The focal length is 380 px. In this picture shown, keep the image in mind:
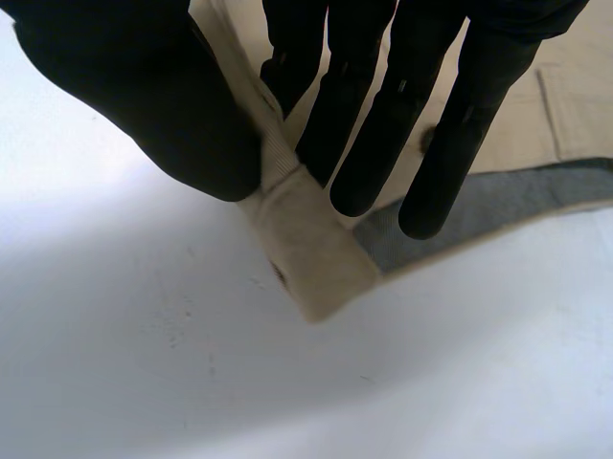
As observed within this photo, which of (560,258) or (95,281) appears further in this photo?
(560,258)

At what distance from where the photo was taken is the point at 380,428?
16.3 cm

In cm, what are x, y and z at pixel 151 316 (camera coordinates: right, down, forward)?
(-6.6, 3.9, 16.3)

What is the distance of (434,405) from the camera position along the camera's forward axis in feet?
0.543

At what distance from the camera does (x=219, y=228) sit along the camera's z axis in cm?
17.0

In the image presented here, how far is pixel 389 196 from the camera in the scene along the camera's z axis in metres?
0.186

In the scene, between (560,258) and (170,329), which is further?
(560,258)

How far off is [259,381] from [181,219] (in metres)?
0.079

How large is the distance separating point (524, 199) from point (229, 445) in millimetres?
195

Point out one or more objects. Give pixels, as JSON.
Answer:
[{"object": "shirt", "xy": [316, 259]}]

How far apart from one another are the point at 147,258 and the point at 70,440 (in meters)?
0.081

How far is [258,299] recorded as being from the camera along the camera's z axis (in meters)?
0.167

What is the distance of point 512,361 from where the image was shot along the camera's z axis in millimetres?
181

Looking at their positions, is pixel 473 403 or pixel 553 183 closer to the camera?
pixel 473 403

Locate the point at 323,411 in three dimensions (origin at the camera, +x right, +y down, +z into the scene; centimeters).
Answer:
(0.9, 8.0, 16.3)

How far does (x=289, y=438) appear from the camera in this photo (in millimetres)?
160

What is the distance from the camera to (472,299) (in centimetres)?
18.4

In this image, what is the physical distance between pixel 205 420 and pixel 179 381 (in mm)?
20
